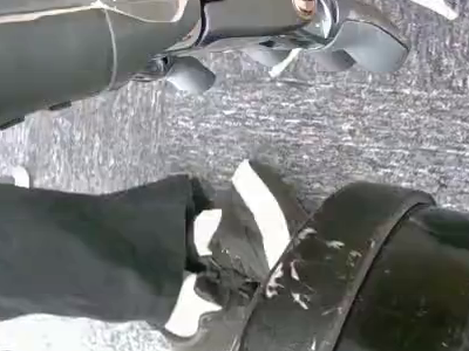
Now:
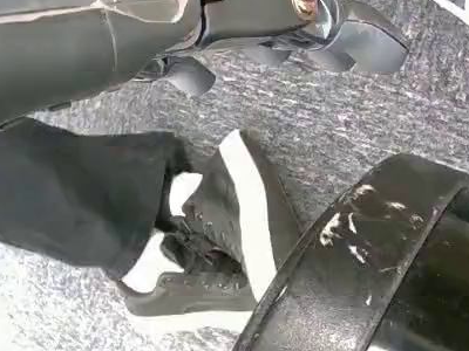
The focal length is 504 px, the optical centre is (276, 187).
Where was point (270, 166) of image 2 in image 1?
[285, 189]
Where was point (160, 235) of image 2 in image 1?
[192, 277]
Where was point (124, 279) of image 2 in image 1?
[167, 325]
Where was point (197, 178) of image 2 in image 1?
[218, 214]
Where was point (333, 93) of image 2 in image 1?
[332, 105]
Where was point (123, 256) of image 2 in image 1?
[161, 304]
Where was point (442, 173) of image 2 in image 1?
[387, 198]
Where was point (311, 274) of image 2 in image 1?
[260, 328]
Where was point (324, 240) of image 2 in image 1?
[269, 292]
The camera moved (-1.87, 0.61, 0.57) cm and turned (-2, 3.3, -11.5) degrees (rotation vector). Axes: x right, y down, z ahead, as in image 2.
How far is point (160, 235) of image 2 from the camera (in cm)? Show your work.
Match in image 1: (192, 277)
Lens distortion: small
Without the rotation = (192, 277) rotated by (2, -3.3, 11.5) degrees = (148, 238)
Parallax in x = 148 - 160 = -12 px
Pixels from centre = 148 - 276 = -128 px
Depth = (focal length * move right - pixels from centre * move ahead) / parallax = (504 * (-1.87) - (-128) * 0.57) / (-12) = (-942.48 - (-72.96)) / (-12) = -869.52 / (-12) = 72.5 cm
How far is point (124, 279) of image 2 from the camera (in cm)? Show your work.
Match in image 1: (167, 325)
Lens distortion: small
Without the rotation = (167, 325) rotated by (2, -3.3, 11.5) degrees = (113, 281)
Parallax in x = 113 - 124 = -11 px
Pixels from centre = 113 - 276 = -163 px
Depth = (focal length * move right - pixels from centre * move ahead) / parallax = (504 * (-1.87) - (-163) * 0.57) / (-11) = (-942.48 - (-92.91)) / (-11) = -849.57 / (-11) = 77.2 cm
